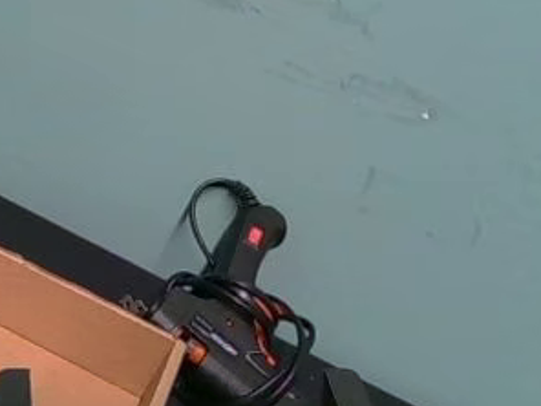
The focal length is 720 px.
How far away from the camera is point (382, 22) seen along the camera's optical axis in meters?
0.368

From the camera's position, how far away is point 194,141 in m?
0.405

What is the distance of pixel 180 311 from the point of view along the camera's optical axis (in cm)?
34.2

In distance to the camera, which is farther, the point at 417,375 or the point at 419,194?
the point at 417,375

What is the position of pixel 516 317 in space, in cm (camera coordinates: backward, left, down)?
(-42.1, -13.2, 6.2)

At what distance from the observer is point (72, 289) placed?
32.1cm

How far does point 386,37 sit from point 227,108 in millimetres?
90

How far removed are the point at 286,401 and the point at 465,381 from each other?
14.2 centimetres

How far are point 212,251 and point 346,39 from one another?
0.144 metres

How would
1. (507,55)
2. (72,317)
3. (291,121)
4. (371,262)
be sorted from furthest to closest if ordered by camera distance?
(371,262) > (291,121) > (507,55) > (72,317)

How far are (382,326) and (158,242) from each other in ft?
0.458

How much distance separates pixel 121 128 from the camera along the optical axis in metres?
0.407

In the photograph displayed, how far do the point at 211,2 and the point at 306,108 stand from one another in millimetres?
75

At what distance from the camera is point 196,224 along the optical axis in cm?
40.8

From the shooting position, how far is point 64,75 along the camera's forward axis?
1.310ft

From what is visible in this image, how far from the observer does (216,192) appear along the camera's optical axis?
0.417 meters

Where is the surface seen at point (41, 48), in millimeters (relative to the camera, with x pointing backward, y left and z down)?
(-395, 131, -89)

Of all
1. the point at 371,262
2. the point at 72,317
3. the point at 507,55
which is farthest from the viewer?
the point at 371,262

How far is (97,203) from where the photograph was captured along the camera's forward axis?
16.83 inches

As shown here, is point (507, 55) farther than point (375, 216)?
No

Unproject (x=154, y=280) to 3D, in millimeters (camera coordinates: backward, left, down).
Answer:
(-423, 69, 46)

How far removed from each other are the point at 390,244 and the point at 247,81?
0.393ft
